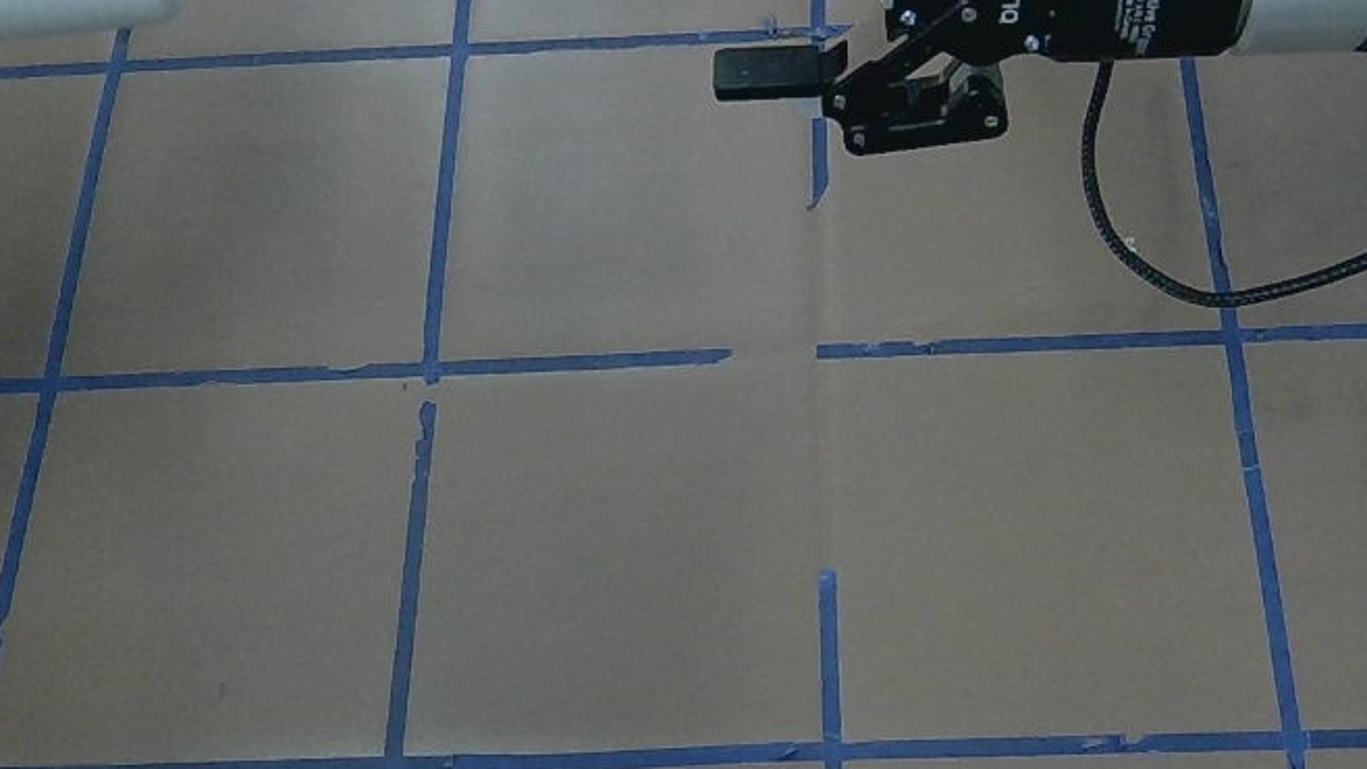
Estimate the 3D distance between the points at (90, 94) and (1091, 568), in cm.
73.7
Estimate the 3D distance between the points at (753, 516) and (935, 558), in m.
0.108
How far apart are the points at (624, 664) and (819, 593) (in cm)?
11.6
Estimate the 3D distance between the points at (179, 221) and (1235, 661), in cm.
70.9
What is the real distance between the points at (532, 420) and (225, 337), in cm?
20.8
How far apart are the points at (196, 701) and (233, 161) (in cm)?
36.2
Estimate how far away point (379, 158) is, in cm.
95.8
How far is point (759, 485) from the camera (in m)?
0.853
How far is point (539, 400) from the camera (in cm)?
87.8
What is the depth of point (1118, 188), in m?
0.913
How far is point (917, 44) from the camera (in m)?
0.493
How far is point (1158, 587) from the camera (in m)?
0.815
